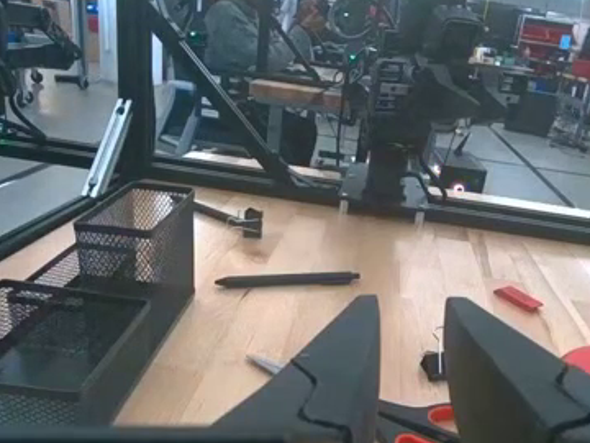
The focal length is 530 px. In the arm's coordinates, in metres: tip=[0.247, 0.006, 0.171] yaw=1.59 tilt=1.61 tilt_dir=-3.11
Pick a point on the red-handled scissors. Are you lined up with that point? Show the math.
Red-handled scissors: at (412, 433)
Where the gripper would land if lowered vertically: below the image
Gap right in the image ~ 0.044 m
Gap up in the image ~ 0.181 m
Image right, in the arm's axes = (cos(yaw), sin(yaw)) = (cos(1.59), sin(1.59)) = (-0.019, 1.000)
Image up, in the arm's axes = (-sin(yaw), cos(yaw)) = (-1.000, -0.019)
Move = gap right * image right + gap up * image up = 0.044 * (-0.019, 1.000) + 0.181 * (-1.000, -0.019) = (-0.182, 0.041) m
New position = tip + move = (0.247, 0.006) + (-0.182, 0.041) = (0.065, 0.047) m
Length of the move = sqrt((-0.182)**2 + 0.041**2) = 0.187 m
Lined up (within 0.02 m)? 0.187 >= 0.02, so no
